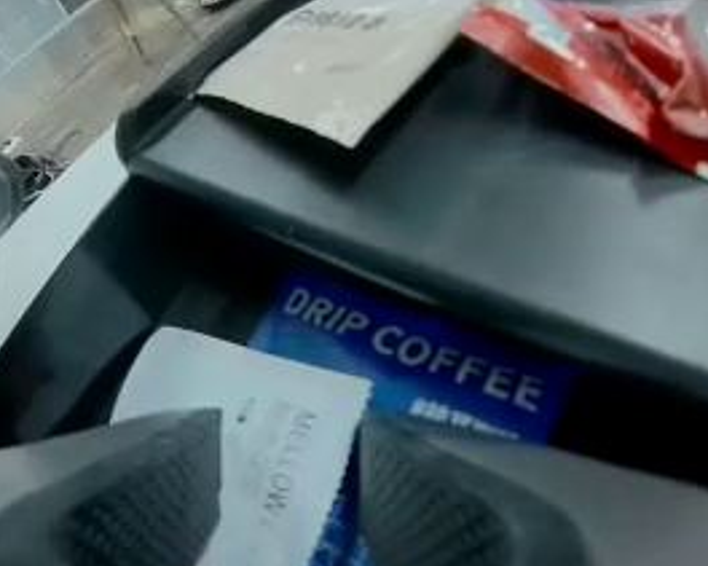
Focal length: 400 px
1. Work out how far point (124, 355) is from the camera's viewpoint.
14.8cm.
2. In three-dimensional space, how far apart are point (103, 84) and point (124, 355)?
293.1cm.
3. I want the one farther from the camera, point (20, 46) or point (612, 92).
Point (20, 46).
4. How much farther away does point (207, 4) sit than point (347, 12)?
222.3cm.
